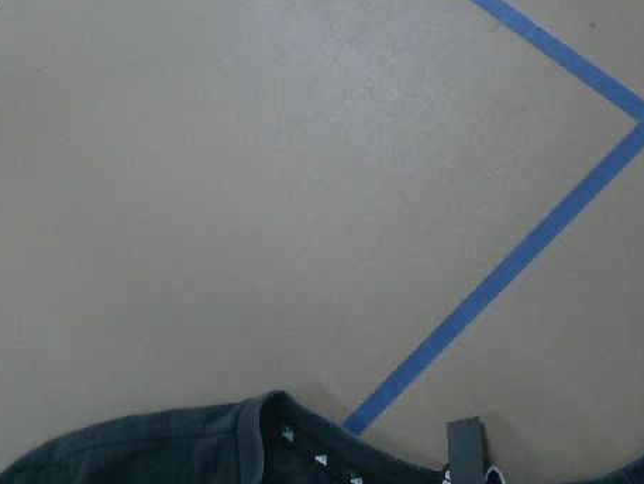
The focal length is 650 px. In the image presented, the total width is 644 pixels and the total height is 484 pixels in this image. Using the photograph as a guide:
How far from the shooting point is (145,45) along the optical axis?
0.43 m

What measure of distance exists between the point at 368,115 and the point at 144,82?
6.03 inches

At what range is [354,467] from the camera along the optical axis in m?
0.31

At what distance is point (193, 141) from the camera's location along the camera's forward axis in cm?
39.5

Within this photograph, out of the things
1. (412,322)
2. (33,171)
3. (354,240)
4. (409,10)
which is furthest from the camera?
(33,171)

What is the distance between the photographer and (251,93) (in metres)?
0.39

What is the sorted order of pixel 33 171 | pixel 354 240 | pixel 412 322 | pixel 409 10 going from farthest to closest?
pixel 33 171, pixel 409 10, pixel 354 240, pixel 412 322

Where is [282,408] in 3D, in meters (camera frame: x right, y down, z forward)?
(-0.020, 0.084, 0.328)

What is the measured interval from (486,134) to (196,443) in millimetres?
220

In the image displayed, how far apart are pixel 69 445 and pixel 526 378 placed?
25.0cm

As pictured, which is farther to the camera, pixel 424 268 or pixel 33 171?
pixel 33 171

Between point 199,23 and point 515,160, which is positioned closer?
point 515,160

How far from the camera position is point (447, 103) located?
13.57 inches

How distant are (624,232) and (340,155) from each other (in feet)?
0.49

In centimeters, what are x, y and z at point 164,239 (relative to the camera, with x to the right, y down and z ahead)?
(-9.1, -0.2, 38.4)

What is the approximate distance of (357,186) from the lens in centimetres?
35.0

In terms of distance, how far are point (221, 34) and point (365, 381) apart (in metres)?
0.23

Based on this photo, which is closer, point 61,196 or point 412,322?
point 412,322

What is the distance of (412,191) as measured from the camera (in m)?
0.34

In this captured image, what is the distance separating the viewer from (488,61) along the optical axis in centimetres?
34.3

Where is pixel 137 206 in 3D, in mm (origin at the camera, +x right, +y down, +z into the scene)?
(-110, -21, 396)

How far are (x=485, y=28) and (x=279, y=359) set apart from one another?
207 millimetres

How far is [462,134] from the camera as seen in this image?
33.7cm
